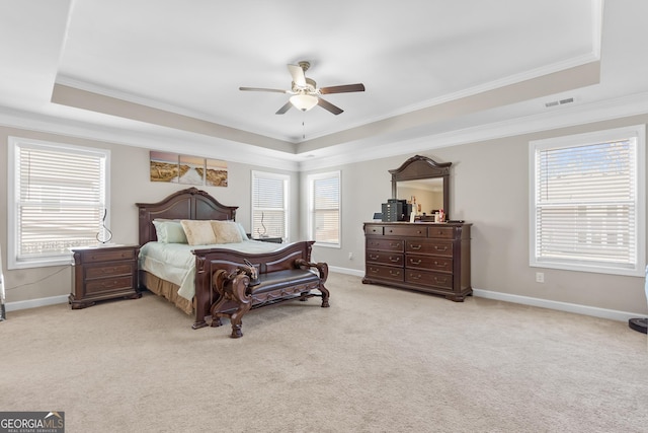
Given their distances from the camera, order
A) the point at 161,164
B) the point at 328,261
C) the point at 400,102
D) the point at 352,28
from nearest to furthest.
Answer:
the point at 352,28, the point at 400,102, the point at 161,164, the point at 328,261

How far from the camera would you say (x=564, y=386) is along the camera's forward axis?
6.89 ft

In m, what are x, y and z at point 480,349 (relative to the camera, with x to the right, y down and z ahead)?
(1.39, 1.18, 2.69)

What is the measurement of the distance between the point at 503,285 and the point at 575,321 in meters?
0.95

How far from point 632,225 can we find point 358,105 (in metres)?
3.57

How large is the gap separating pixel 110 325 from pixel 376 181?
454 cm

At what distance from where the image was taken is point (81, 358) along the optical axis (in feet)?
8.18

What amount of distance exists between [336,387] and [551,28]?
3.40 m

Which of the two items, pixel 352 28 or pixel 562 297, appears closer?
pixel 352 28

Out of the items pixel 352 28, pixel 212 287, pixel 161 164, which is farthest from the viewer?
pixel 161 164

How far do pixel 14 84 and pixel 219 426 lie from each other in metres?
3.80

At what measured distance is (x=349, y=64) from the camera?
3.21 m

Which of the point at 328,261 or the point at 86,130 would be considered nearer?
the point at 86,130

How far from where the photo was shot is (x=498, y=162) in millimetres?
4336

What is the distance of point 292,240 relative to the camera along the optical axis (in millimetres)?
7055

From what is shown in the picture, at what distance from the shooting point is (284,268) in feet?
13.3

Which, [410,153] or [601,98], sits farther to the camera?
[410,153]

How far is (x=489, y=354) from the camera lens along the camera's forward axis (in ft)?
8.50

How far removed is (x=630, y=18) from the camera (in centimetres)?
200

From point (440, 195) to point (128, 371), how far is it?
4543mm

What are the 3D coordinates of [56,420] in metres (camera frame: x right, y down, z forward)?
(-1.54, 1.17, 1.74)

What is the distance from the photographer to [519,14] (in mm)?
2436

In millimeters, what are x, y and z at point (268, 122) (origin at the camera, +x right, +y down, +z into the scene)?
(-933, -1592, 5113)
